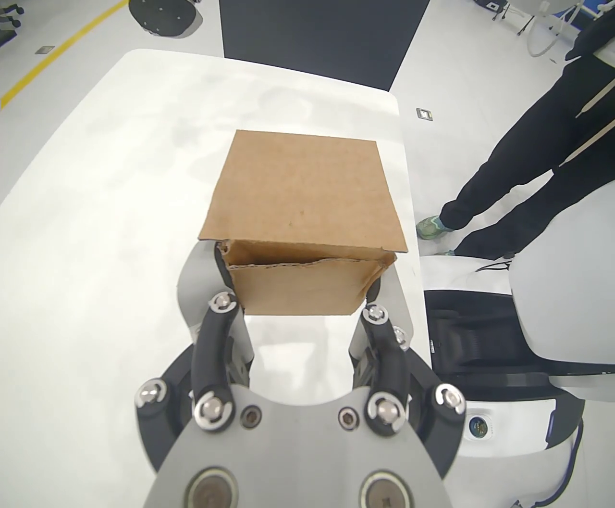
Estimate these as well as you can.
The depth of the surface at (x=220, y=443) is 52 mm.
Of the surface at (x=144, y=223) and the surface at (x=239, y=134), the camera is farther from the surface at (x=144, y=223).
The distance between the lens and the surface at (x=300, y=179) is 108 mm.
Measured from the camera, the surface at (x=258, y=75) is 462 mm away.
